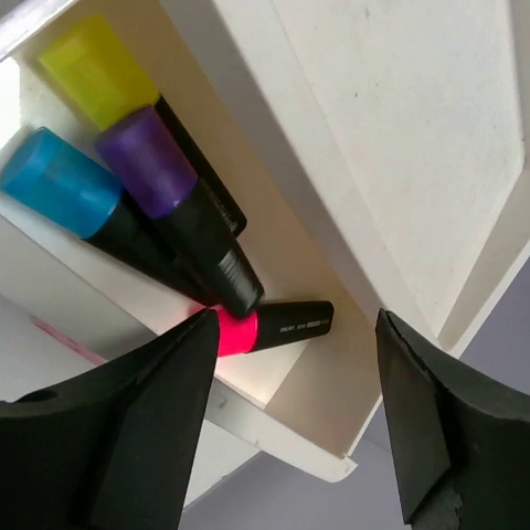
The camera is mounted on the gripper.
[INFO] the drawer box at x=224, y=61 approach depth from the gripper tips: 0.03 metres
[INFO] the purple highlighter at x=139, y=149 offset from gripper (L/R): 0.06 metres left
